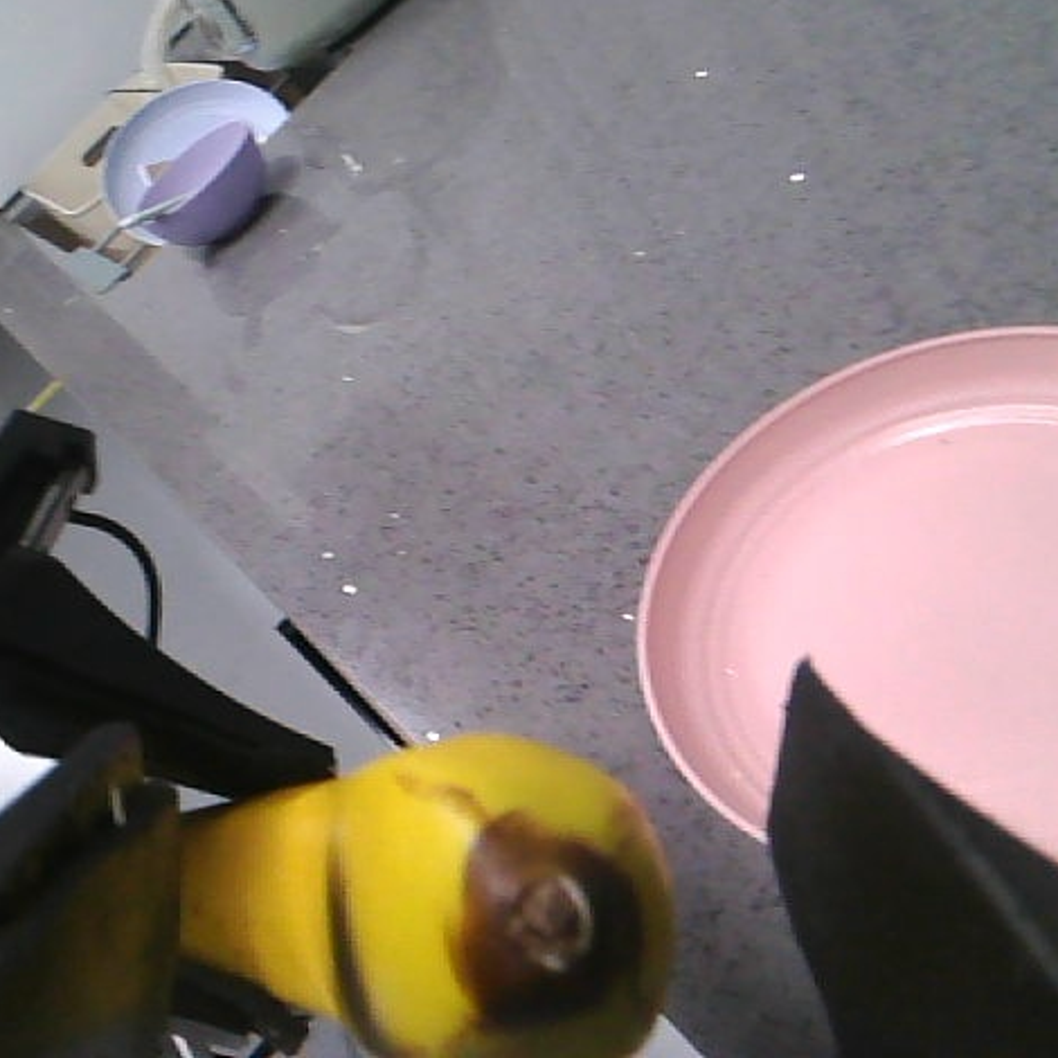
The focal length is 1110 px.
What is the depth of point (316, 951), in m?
0.13
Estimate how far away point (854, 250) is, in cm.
49.8
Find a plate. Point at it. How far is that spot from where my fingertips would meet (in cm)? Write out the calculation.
Where the fingertips would meet: pixel (471, 795), depth: about 11.7 cm
Plate: pixel (172, 122), depth: about 125.2 cm
Forward = object depth - fingertip depth = 125.2 - 11.7 = 113.5 cm
Right of the fingertips: about -30.7 cm
Down from the fingertips: about -44.6 cm
Total distance = sqrt(forward^2 + right^2 + down^2) = sqrt(113.5^2 + (-30.7)^2 + (-44.6)^2) = 125.8 cm
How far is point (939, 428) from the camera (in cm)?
39.7
